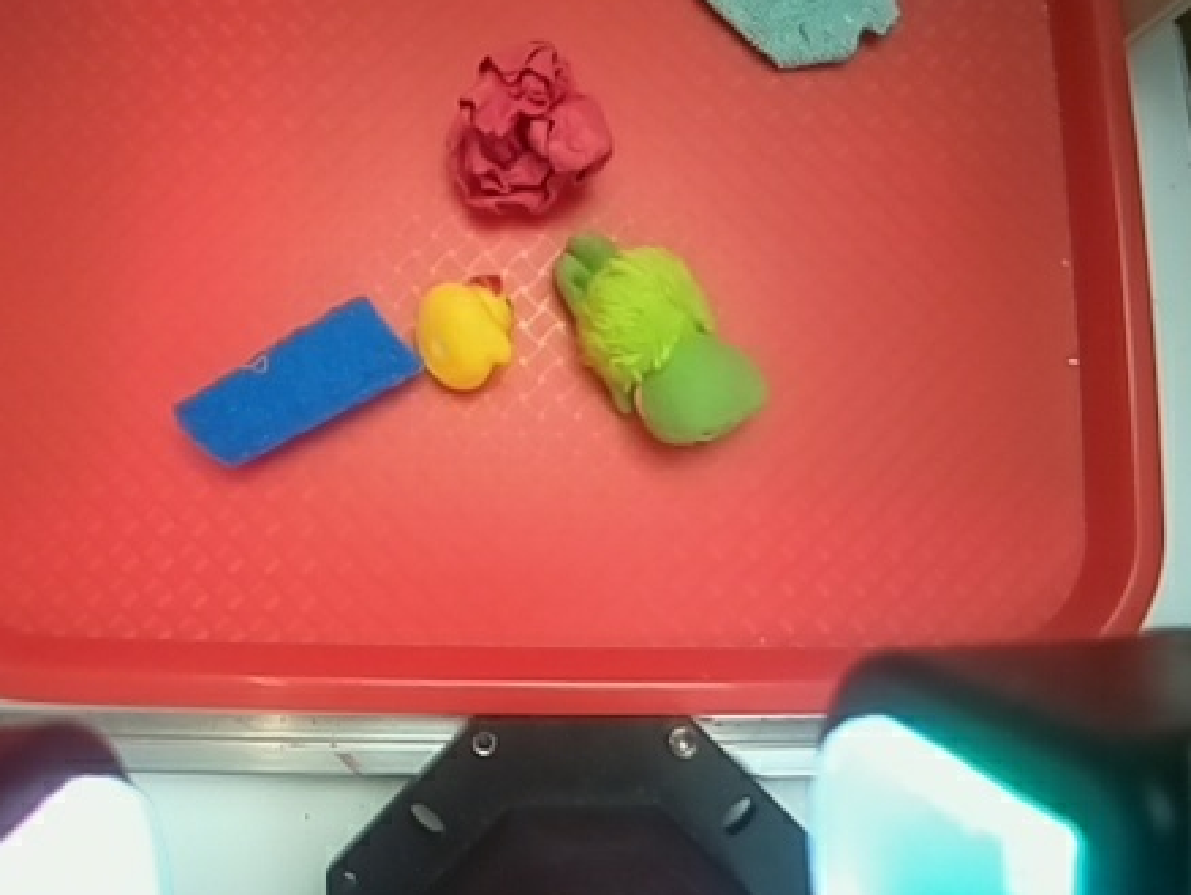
Operator: Which way does the green plush toy slide in the picture if it's pulled toward the bright blue sponge block at column 297, row 382, left or right?
Robot: left
Operator: Nudge the yellow duck a little rightward in the picture: are the green plush toy and the yellow duck then further apart or closer together?
Robot: closer together
